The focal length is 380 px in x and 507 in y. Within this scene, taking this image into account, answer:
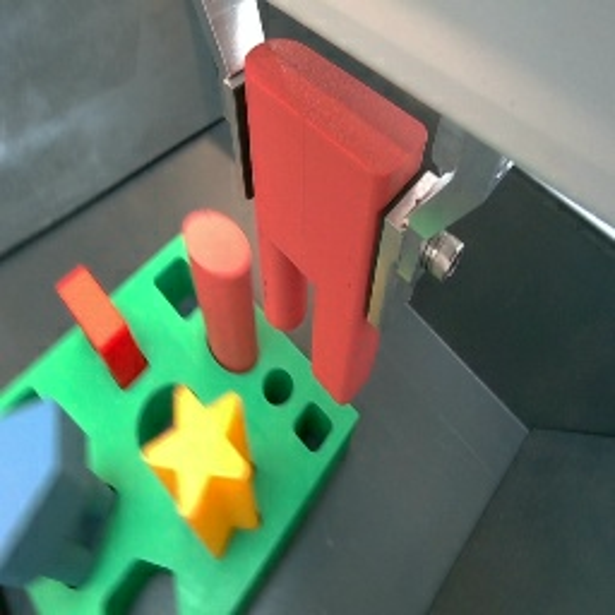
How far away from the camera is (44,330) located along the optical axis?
394 mm

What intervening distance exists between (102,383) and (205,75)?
370mm

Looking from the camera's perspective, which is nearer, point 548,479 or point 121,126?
point 548,479

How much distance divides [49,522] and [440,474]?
0.303 meters

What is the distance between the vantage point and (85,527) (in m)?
0.256

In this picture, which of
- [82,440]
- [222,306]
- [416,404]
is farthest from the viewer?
[416,404]

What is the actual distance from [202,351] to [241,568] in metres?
0.138

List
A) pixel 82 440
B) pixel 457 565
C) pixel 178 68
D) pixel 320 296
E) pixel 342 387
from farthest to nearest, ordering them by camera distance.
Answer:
pixel 178 68 > pixel 457 565 > pixel 82 440 > pixel 342 387 > pixel 320 296

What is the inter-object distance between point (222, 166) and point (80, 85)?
0.185 m

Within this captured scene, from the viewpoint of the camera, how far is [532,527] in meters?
0.293

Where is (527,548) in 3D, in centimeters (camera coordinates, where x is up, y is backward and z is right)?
(-13.8, -28.3, 17.3)

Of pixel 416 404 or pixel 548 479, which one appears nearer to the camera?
pixel 548 479

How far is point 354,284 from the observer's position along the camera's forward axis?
12.9 centimetres

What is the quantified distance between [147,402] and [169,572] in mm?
104

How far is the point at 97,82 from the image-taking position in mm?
470

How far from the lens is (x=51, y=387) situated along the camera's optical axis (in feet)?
1.030

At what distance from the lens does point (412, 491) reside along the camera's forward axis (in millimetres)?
337

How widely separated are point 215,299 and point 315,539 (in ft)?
0.583

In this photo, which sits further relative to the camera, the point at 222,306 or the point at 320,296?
the point at 222,306

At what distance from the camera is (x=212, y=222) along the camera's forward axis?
264 millimetres

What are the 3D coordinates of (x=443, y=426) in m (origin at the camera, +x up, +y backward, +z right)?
(-0.087, -0.364, 0.139)

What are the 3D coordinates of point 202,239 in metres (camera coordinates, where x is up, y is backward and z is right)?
(0.035, -0.257, -0.067)

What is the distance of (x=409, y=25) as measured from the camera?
70 millimetres
